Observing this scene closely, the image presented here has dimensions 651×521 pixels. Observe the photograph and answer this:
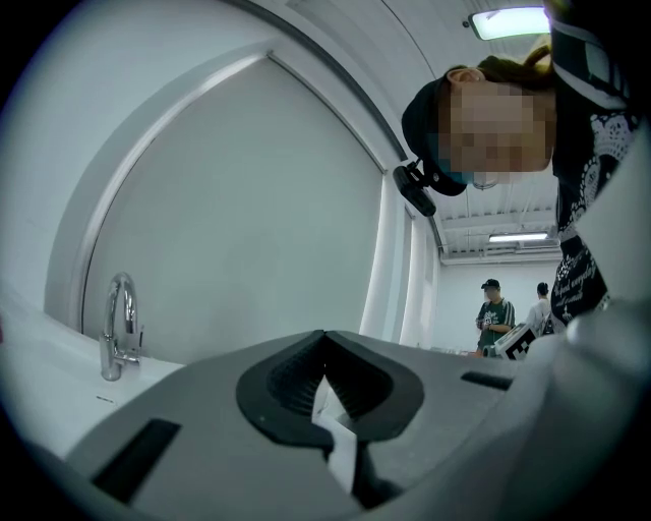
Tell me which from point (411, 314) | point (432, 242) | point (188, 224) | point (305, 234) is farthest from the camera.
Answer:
point (432, 242)

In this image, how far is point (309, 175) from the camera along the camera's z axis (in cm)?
83.0

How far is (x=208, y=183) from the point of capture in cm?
47.3

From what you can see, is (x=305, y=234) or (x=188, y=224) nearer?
(x=188, y=224)

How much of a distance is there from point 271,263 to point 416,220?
93.39 inches

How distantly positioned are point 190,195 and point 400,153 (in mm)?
1977

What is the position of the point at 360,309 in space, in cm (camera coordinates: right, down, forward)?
(27.1, 39.8, 117.5)

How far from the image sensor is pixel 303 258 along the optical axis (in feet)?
2.623

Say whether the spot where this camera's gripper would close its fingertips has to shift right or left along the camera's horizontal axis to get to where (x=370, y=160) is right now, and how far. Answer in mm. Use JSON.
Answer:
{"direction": "right", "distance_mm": 442}

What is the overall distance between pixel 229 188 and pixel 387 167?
1.657 meters

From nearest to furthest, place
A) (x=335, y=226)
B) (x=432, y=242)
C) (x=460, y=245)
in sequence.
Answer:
(x=335, y=226)
(x=432, y=242)
(x=460, y=245)

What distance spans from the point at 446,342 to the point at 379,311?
3.500 metres

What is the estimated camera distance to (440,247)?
3.320m

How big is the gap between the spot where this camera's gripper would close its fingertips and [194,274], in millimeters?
592

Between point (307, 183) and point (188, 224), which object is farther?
point (307, 183)

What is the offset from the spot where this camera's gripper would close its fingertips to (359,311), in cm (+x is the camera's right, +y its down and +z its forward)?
(25.2, 35.7, 105.2)

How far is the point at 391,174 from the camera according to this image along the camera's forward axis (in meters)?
1.512

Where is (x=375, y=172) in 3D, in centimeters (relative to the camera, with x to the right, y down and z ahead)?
(51.2, -91.3, 142.9)

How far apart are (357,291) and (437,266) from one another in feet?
10.181

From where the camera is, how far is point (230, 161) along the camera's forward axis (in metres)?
0.524

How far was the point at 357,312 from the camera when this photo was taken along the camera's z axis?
45.05 inches

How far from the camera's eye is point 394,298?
3.952ft

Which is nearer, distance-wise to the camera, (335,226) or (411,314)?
(335,226)

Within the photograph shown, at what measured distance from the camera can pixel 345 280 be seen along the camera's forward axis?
1.041 metres

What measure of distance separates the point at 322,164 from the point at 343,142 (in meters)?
0.396

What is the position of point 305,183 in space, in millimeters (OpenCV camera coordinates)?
(-118, -431, 808)

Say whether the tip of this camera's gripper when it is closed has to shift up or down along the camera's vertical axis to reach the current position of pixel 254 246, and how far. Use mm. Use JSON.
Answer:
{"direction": "up", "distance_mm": 110}
